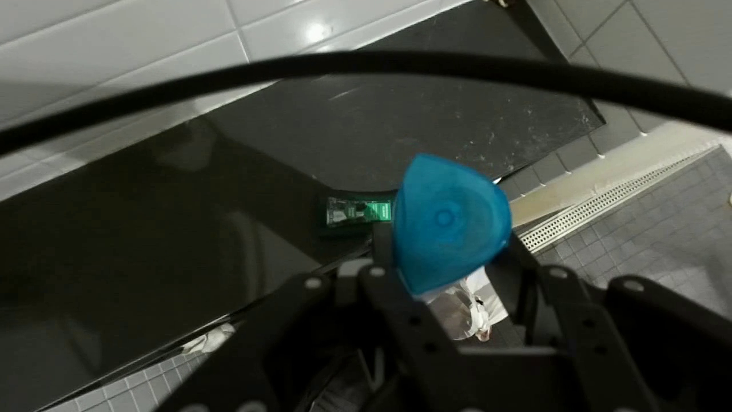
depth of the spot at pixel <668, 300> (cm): 11.1
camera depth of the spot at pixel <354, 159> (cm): 46.4
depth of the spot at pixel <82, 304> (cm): 41.8
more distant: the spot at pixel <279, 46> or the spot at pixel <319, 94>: spot at pixel <319, 94>
